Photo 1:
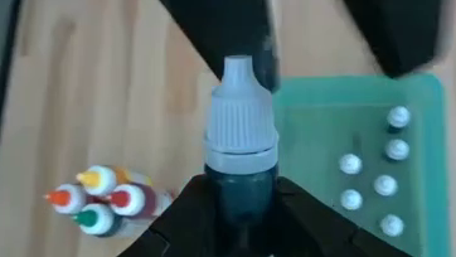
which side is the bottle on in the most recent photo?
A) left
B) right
A) left
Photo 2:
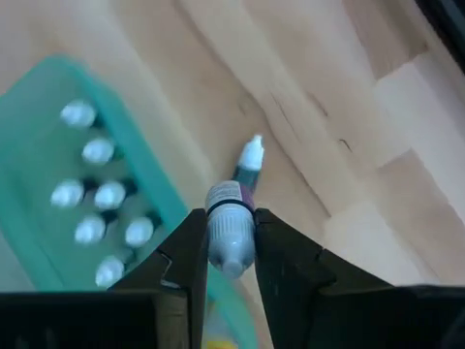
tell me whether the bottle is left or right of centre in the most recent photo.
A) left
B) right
A) left
